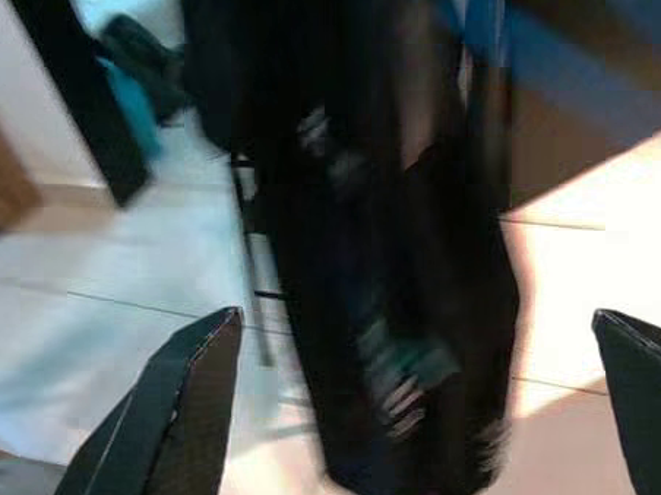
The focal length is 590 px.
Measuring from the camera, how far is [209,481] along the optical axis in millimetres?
87

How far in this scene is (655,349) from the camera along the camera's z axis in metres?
0.09

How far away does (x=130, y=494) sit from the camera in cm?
7.1

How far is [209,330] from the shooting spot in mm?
102

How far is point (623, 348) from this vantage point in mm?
98

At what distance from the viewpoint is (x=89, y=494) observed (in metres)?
0.07

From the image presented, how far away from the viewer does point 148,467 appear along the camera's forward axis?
75 mm

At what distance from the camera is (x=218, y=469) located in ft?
0.30
